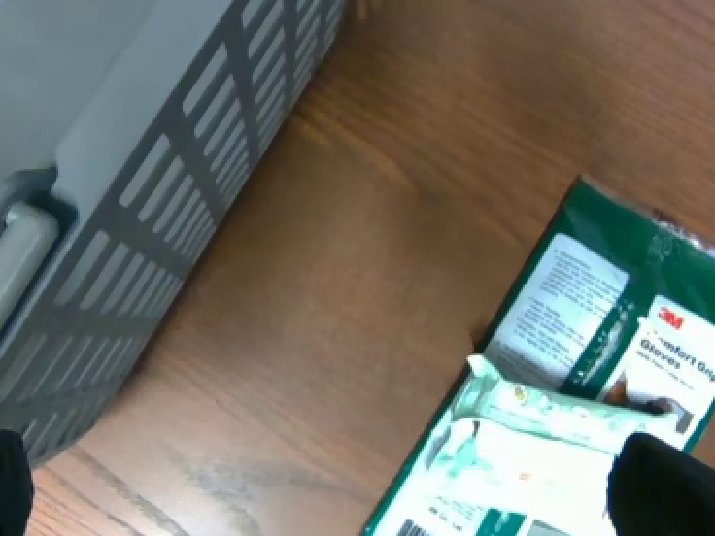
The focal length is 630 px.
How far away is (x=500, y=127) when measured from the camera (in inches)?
16.75

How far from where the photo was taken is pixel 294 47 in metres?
0.290

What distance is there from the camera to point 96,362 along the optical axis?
0.845 feet

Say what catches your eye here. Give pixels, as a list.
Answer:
- grey mesh basket (76, 127)

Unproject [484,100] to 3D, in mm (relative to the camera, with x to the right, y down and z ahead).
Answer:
(85, -114, 428)

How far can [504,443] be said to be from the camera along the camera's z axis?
13.81 inches

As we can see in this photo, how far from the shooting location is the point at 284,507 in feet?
1.247

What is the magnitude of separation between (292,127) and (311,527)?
25.2 cm

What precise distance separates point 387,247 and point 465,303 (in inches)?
2.38

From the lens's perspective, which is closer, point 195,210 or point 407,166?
point 195,210

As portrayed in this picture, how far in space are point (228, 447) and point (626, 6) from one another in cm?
40.0

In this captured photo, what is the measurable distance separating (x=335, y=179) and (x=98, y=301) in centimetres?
22.8

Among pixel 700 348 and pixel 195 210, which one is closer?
pixel 195 210

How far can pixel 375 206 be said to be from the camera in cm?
41.3

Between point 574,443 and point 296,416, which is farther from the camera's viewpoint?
point 296,416

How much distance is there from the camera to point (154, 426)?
0.384m

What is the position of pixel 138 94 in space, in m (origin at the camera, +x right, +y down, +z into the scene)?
(-0.049, -0.039, 0.137)

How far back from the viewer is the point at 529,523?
372mm
